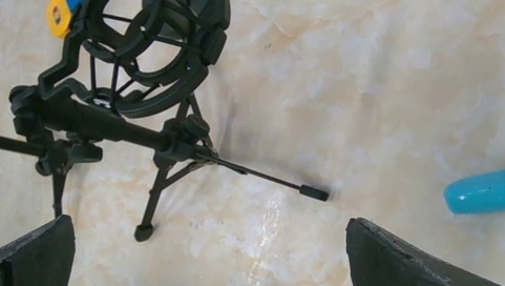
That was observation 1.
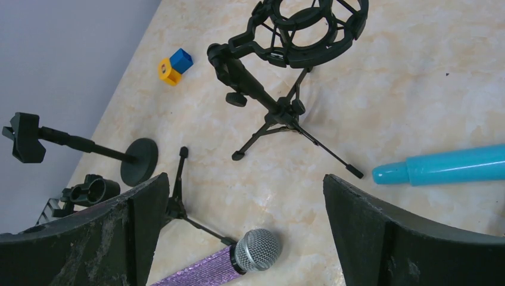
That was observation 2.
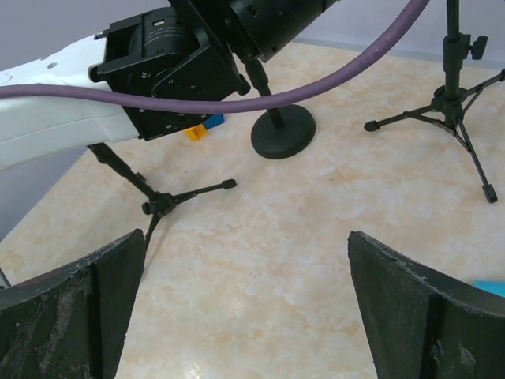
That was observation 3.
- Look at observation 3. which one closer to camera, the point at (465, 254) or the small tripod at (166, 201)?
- The point at (465, 254), I think.
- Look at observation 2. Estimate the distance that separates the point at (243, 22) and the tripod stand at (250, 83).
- About 33.5 centimeters.
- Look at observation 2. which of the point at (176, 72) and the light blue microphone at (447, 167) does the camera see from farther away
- I'd go with the point at (176, 72).
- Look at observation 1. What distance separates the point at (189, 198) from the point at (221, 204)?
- Roughly 3.9 centimeters.
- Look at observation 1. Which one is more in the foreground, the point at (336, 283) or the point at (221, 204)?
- I'd say the point at (336, 283).
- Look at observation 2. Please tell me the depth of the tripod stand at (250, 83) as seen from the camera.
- That's 26.3 centimeters.
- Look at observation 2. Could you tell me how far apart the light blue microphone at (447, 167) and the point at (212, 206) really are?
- My estimate is 31.8 centimeters.
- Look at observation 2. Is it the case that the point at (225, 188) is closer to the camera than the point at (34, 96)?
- yes
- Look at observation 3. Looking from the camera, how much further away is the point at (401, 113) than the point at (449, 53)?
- 16.6 centimeters more distance.
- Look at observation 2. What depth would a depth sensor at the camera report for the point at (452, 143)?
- Roughly 27.7 centimeters from the viewpoint.
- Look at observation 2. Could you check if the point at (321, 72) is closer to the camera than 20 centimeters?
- no
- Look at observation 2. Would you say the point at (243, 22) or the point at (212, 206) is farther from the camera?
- The point at (243, 22).
